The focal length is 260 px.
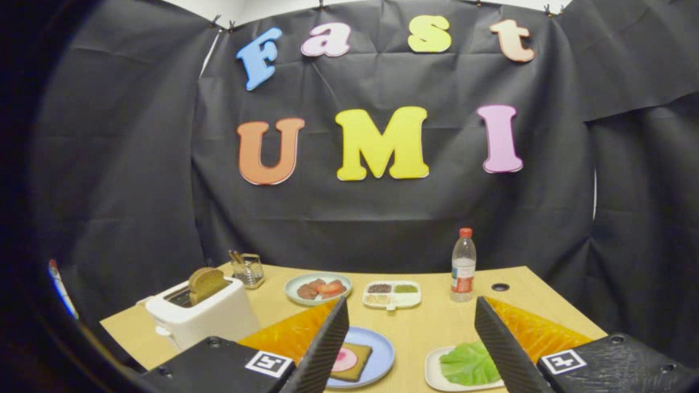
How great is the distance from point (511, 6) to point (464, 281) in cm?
142.9

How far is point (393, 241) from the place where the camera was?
976 mm

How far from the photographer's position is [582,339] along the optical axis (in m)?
0.058

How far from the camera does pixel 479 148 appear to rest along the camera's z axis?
871mm

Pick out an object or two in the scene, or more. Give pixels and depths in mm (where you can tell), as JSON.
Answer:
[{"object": "slice", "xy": [206, 282]}, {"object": "greens", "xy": [469, 365], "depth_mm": 316}]

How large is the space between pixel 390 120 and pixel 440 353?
892mm

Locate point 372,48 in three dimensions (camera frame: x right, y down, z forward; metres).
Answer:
(0.056, -0.724, 0.949)

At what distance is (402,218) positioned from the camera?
0.967m

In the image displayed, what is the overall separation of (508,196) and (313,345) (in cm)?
99.2

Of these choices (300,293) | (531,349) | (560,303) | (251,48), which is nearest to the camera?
(531,349)

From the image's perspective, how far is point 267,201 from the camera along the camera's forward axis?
1079 millimetres

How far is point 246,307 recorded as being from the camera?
1.453 ft

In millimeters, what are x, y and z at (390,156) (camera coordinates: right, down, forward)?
(154, -172, 973)

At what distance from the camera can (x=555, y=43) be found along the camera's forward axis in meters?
0.683

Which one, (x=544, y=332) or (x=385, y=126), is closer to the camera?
(x=544, y=332)

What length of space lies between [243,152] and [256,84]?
37.3 cm

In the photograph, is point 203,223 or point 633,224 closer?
point 633,224

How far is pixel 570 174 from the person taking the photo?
0.731 m
